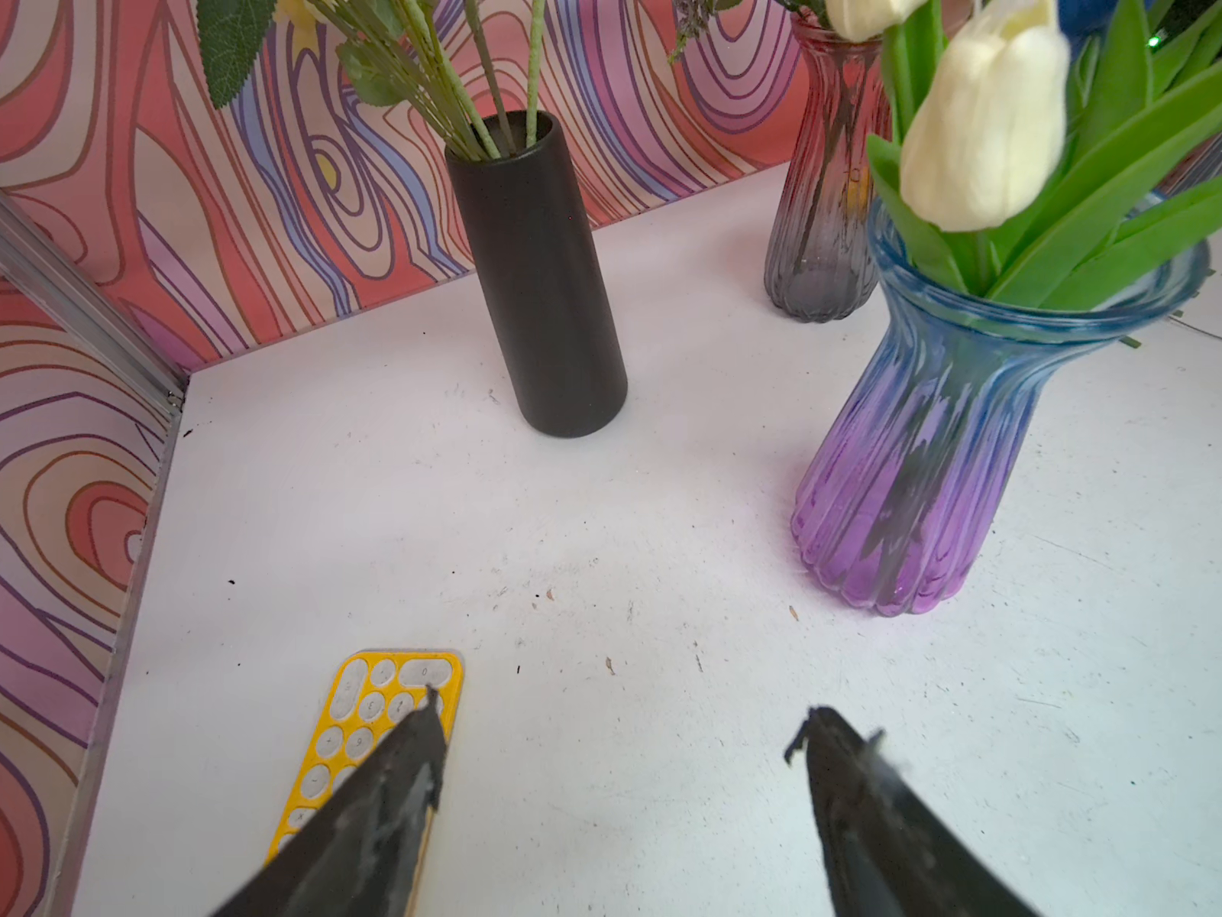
how big is the black vase @ (519, 202) lengthwise
I need it in inches.
Answer: 7.9
How far do you reckon the black vase @ (519, 202) is from the yellow calculator @ (382, 679) (inches)?
Answer: 11.5
What's the minimum gripper opening that fits around the black vase @ (519, 202) (inches)?
Answer: 3.1
